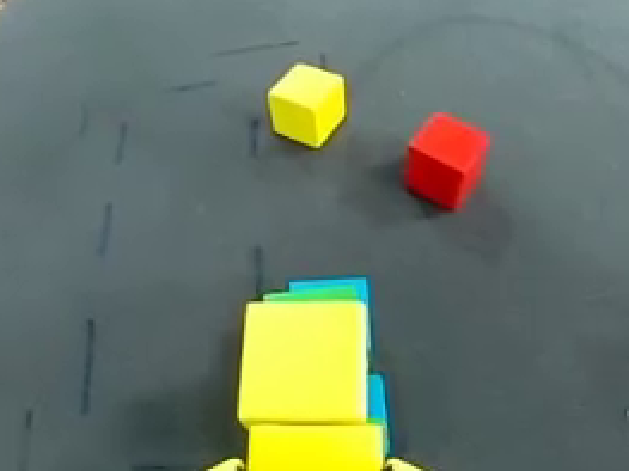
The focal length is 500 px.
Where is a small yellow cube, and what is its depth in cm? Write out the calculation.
Pixel: (302, 347)
Endpoints: (242, 364), (367, 364)
Apparent size = 367 - 242 = 125 px
Actual size ≈ 3.0 cm
Distance from the camera = focal length * actual size / apparent size = 500 * 3.0 / 125 = 12.0 cm
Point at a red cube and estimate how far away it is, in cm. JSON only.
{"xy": [446, 156], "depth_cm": 22.5}
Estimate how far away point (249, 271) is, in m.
0.238
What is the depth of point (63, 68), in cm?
34.5
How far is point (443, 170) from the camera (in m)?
0.228
